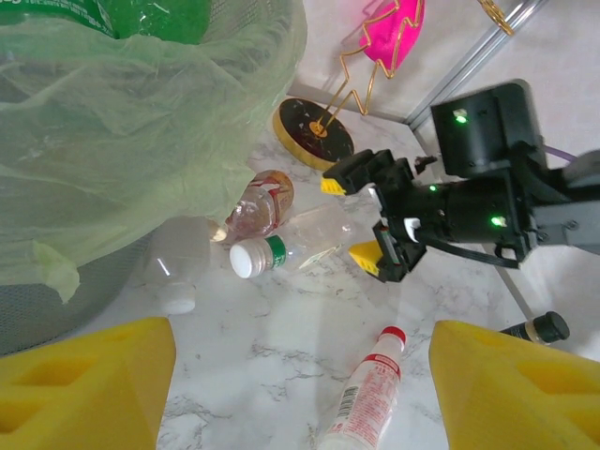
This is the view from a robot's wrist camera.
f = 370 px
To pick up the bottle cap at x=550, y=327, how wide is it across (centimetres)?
4 centimetres

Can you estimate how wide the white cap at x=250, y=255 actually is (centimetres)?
4 centimetres

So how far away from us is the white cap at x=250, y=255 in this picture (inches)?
15 inches

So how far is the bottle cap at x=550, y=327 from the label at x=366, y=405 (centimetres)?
33 centimetres

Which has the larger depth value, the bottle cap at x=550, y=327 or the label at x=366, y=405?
the bottle cap

